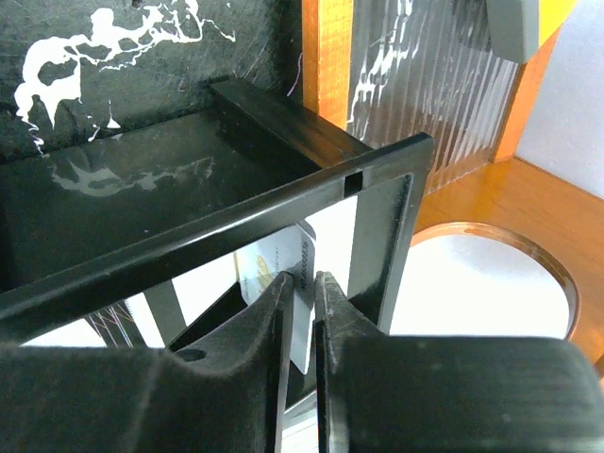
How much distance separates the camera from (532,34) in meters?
0.198

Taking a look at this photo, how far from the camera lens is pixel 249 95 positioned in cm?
15.4

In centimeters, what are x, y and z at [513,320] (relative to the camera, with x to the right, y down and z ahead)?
(16.1, 7.1, 30.0)

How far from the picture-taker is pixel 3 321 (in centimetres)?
7.7

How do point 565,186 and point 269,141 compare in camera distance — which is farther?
point 565,186

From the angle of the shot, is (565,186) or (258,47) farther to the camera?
(565,186)

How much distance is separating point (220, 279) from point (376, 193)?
0.286 ft

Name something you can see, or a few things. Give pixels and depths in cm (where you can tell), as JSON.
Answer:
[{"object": "box", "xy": [206, 208]}, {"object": "pale credit card", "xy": [287, 264], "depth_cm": 15.1}]

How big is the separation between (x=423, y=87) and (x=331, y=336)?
0.182 metres

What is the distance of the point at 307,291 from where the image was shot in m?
0.143

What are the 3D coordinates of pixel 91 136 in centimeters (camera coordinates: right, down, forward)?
(-7.2, -3.1, 14.3)

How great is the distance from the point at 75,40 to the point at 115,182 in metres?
0.044

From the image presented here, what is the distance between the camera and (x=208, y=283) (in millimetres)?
187

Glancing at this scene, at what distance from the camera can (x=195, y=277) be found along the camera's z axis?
0.587ft

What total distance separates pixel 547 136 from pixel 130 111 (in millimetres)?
272

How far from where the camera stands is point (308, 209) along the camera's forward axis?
111 millimetres

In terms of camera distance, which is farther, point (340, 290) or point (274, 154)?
point (274, 154)

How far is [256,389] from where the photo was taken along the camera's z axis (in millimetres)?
71
